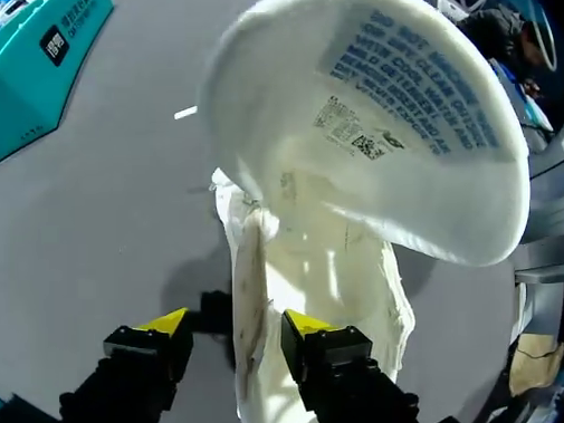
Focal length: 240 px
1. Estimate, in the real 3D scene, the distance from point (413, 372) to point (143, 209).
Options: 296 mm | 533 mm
296 mm
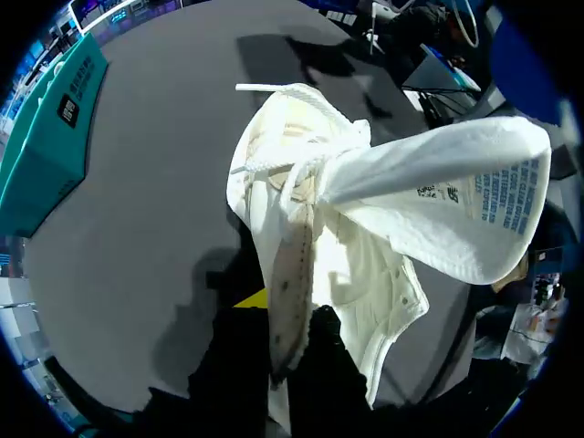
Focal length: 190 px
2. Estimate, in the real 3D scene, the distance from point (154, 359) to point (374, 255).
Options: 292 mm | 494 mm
292 mm
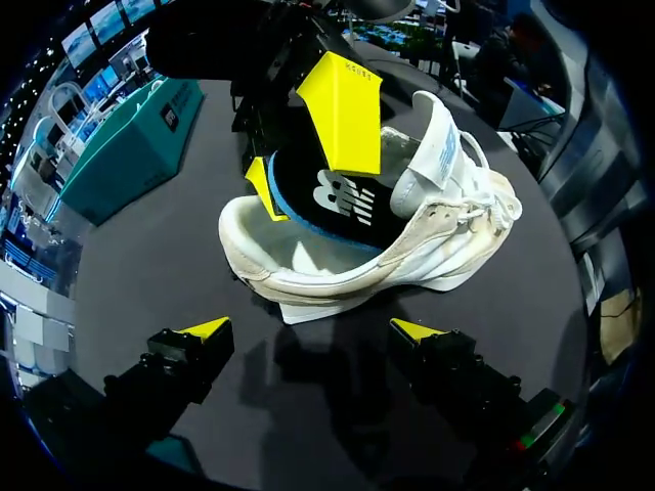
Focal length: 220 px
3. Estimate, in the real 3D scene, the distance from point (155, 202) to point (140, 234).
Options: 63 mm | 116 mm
63 mm
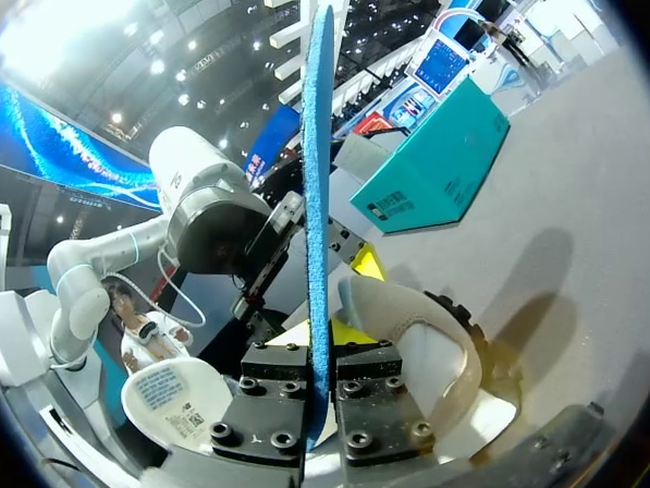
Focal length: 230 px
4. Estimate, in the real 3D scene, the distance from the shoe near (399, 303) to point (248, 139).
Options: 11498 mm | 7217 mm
7217 mm
